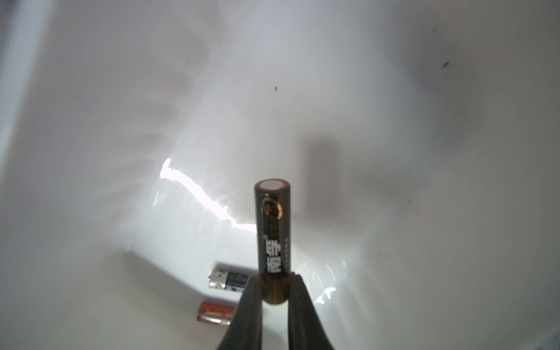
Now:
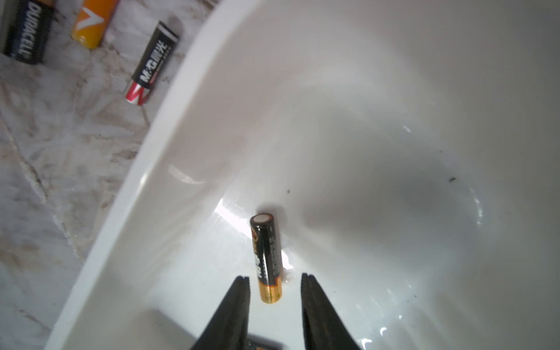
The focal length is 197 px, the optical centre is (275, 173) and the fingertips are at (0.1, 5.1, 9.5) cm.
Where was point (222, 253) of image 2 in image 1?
[204, 173]
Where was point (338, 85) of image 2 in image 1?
out of view
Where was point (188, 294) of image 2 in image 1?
[166, 226]
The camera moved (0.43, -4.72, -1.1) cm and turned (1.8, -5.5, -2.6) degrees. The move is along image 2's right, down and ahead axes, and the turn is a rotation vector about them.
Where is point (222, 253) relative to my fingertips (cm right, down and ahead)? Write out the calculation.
Same point in image 1: (204, 173)
Lens distortion: small
With the camera's turn undone = (204, 173) rotated by (-1.8, 5.5, 2.6) degrees = (225, 176)
Disparity in y = 176 − 253 = -77 px
Pixels from centre = 176 − 173 = 3 px
Depth = (focal length × move down − pixels from centre × move ahead) ÷ disparity = (197 × (-4.72) − 3 × (-1.1)) ÷ (-77) = (-929.84 − (-3.3)) ÷ (-77) = -926.54 ÷ (-77) = 12.0 cm
Right of the camera ≈ -3.3 cm
Down from the camera ≈ 4.5 cm
Offset = (right, down, depth) − fingertips = (-3.3, 4.5, 12.0) − (0.1, 5.1, 9.5) = (-3.4, -0.6, 2.5) cm
Between the fingers? no
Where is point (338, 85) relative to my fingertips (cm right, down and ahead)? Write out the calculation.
Same point in image 1: out of view, so can't triangulate
Depth ≈ 9.7 cm
Right of the camera ≈ 3.1 cm
Down from the camera ≈ -4.1 cm
Offset = (right, down, depth) − fingertips = (3.1, -4.1, 9.7) − (0.1, 5.1, 9.5) = (3.0, -9.2, 0.2) cm
Between the fingers? no
